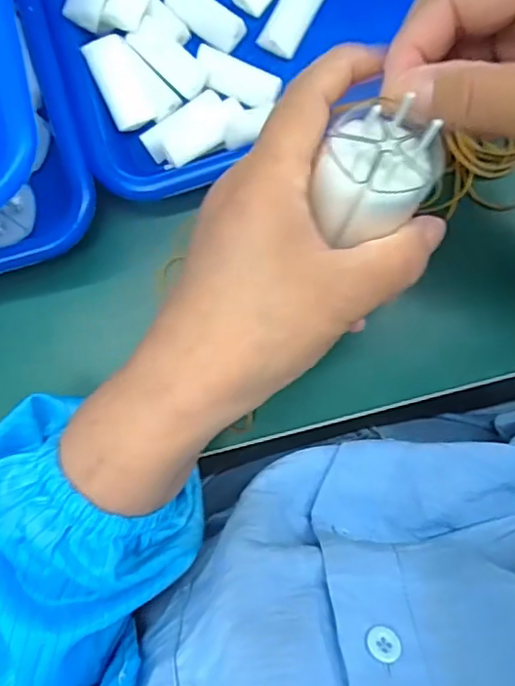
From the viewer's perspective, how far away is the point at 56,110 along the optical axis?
299 mm

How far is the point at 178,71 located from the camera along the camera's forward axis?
12.21 inches

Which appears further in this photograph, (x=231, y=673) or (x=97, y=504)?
(x=97, y=504)

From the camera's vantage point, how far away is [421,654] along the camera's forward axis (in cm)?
22.0

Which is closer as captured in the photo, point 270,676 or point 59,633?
point 270,676

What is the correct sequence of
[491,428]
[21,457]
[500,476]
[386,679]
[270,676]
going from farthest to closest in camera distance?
[491,428]
[500,476]
[21,457]
[386,679]
[270,676]

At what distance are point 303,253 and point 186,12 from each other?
194 mm

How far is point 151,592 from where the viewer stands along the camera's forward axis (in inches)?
9.77

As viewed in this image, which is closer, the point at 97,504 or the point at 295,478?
the point at 97,504

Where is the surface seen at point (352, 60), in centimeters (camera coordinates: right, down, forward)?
(3.5, -10.5, 22.0)

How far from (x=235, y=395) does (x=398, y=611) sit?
0.107 metres

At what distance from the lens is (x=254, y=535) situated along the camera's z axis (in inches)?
9.89

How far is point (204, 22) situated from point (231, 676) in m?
0.305

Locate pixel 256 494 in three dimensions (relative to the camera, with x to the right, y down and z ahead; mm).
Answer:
(-1, 72, 288)

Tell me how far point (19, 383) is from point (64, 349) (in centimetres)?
3.5

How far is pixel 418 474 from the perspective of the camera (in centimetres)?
29.9

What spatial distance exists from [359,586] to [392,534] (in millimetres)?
70

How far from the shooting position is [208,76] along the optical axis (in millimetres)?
312

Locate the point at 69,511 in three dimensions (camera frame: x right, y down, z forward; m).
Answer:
(-0.070, 0.063, 0.223)

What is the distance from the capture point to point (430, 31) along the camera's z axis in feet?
0.677

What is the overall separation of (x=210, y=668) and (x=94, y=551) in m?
0.058

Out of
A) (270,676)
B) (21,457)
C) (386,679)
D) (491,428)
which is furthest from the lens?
(491,428)

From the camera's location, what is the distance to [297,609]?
223mm
